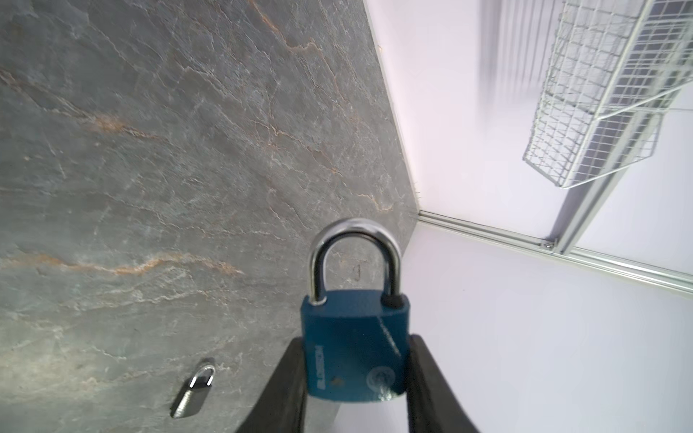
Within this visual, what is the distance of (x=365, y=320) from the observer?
0.08 m

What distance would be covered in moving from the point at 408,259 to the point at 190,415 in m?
0.66

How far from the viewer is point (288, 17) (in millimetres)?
282

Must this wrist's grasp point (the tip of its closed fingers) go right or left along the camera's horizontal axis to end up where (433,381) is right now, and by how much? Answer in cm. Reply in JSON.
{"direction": "right", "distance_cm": 2.3}

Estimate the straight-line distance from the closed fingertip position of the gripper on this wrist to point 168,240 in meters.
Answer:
0.22

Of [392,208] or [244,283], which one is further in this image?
[392,208]

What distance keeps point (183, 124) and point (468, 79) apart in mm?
451

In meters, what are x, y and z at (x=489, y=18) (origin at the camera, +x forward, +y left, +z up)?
(0.359, -0.205, 0.269)

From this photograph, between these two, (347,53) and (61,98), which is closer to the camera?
(61,98)

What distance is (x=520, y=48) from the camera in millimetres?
370

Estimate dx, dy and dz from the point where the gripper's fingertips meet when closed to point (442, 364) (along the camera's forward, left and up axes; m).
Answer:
(0.557, -0.245, -0.328)

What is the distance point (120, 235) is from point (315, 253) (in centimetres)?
21.4

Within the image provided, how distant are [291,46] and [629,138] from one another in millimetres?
498

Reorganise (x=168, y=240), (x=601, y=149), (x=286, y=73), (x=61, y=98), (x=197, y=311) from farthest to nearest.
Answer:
(x=601, y=149) → (x=286, y=73) → (x=197, y=311) → (x=168, y=240) → (x=61, y=98)

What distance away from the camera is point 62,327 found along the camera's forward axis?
18.5 centimetres

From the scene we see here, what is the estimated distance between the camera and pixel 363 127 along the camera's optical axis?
451 mm

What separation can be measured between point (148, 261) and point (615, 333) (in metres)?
0.90

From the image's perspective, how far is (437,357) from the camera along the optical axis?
0.66 m

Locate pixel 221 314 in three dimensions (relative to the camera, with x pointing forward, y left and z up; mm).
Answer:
(292, 156, -113)

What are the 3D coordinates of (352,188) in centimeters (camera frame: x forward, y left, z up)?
(46.2, -0.2, 4.4)

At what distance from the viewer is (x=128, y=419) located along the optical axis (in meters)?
0.23

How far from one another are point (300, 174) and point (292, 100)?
0.301 feet

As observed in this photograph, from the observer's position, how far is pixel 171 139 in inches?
8.48

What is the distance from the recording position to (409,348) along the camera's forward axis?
0.267 feet

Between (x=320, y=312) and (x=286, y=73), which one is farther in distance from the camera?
(x=286, y=73)

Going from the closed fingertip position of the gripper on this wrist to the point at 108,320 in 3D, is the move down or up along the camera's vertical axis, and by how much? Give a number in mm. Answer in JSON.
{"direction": "down", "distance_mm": 34}

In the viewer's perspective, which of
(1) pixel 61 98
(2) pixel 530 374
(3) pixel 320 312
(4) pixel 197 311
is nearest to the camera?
(3) pixel 320 312
